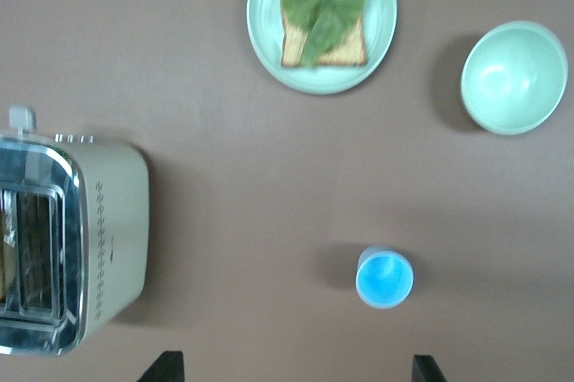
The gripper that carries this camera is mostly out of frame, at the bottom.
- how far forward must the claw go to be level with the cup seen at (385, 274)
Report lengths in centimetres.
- 42.8cm from the fingertips.
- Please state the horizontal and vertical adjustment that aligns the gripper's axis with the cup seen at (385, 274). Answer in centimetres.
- It's 10.5cm right and 4.4cm down.
